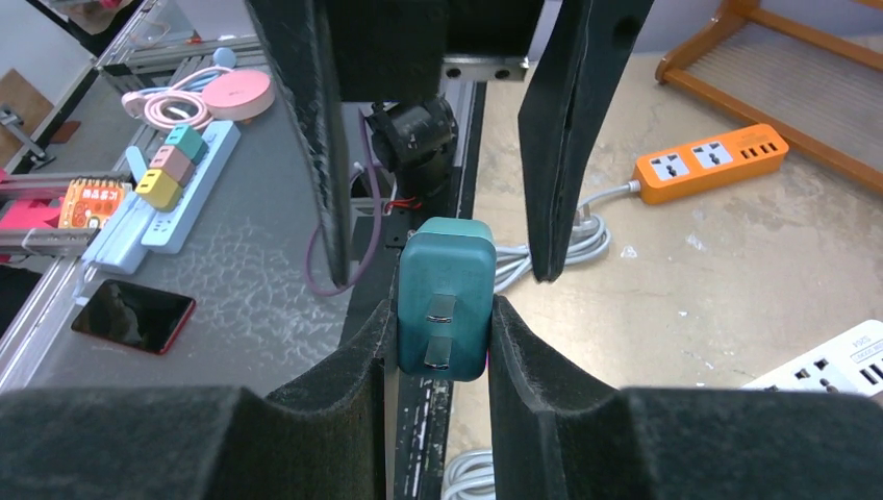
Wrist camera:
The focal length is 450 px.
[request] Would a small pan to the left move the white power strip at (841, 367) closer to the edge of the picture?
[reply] Yes.
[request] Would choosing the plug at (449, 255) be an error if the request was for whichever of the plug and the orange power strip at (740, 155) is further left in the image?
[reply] No.
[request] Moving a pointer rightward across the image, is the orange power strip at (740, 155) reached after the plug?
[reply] Yes.
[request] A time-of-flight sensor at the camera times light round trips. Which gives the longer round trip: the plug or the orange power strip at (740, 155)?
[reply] The orange power strip.
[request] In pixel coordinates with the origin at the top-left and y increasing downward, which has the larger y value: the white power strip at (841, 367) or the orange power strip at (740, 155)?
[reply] The white power strip.
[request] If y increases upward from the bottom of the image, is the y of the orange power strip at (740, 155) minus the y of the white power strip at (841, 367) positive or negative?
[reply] Positive.
